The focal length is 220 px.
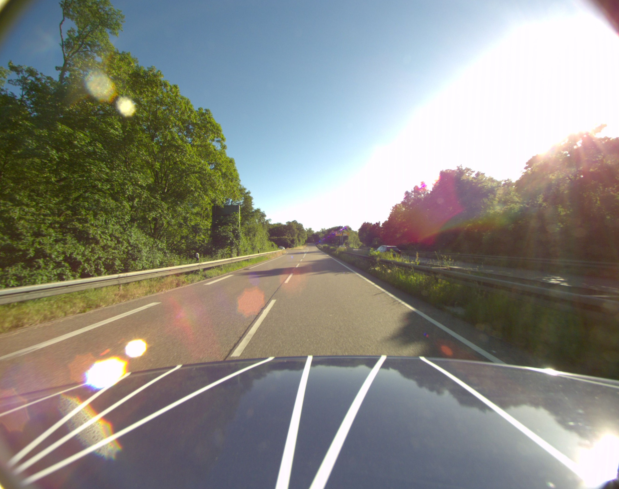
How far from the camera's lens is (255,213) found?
56375mm

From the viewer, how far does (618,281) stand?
32.5 ft

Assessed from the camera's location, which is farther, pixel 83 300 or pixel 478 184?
pixel 478 184

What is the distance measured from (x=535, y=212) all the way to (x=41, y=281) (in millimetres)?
27312

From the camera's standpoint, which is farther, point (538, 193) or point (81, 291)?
point (538, 193)

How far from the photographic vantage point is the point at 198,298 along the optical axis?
7277mm

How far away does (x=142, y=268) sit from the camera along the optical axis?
9.73 meters

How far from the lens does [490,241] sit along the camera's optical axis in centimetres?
2008

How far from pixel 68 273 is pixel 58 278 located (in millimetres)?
1355

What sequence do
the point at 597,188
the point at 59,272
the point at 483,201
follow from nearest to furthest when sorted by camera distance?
the point at 59,272
the point at 597,188
the point at 483,201

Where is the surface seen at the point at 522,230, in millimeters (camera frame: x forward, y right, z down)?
(18514, 18270, -1191)

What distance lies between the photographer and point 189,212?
1715 centimetres

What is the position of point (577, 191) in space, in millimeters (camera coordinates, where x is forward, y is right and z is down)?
(13410, 16578, -3282)

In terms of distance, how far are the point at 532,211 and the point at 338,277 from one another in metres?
17.2

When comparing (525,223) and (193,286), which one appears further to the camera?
(525,223)

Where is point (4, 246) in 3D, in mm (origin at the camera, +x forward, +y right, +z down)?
(6174, -8551, 62)

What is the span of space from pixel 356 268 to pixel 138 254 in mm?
11676

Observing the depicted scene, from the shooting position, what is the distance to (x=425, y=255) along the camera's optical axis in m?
28.8

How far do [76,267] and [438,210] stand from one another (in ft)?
116

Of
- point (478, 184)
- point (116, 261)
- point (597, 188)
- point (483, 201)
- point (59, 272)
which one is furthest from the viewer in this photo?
point (483, 201)

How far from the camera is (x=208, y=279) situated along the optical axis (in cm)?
1070

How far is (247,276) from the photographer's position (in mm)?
12037

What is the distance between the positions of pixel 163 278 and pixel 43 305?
3.35 meters
